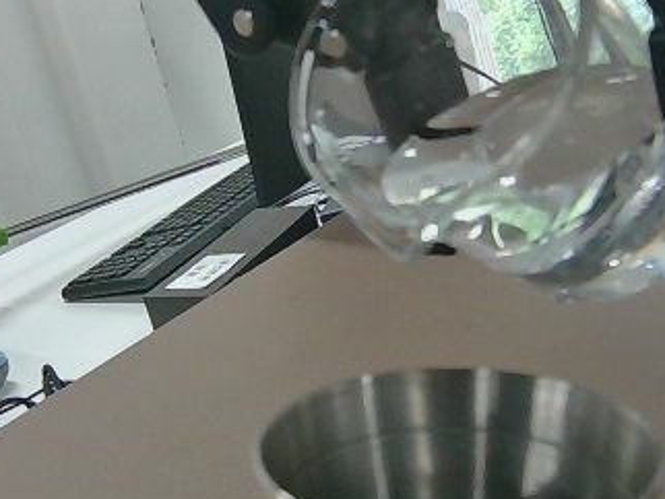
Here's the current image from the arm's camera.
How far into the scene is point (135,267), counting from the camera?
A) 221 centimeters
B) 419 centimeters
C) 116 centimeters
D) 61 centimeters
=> C
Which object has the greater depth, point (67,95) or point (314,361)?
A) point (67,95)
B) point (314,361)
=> A
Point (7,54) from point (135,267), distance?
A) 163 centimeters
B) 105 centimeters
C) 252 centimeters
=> A
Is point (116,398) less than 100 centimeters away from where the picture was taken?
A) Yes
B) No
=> A
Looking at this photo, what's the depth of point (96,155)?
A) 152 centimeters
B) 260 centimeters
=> B
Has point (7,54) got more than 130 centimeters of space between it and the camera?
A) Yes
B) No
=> A
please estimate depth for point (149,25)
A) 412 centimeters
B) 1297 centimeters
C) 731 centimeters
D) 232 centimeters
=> D
